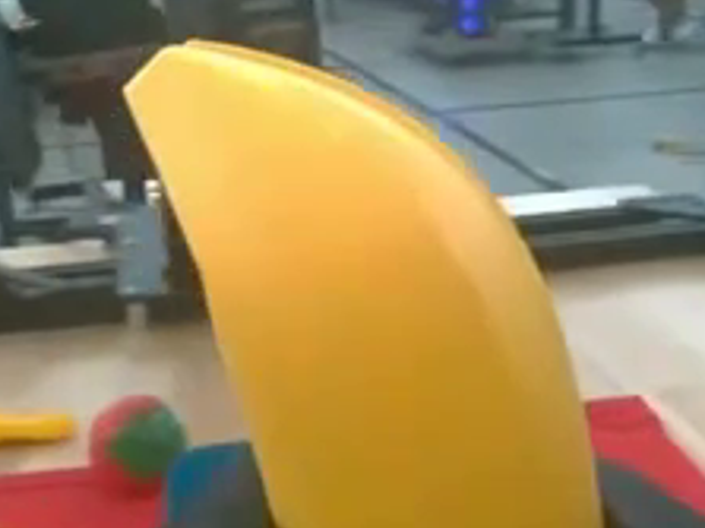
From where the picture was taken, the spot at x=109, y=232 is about 745 millimetres away.
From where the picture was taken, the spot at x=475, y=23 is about 5369 millimetres away.
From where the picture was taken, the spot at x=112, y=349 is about 622 millimetres away.
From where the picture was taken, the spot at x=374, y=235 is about 87 millimetres away.
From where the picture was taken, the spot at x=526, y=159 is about 4198 millimetres away.
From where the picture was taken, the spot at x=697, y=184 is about 3854 millimetres away.
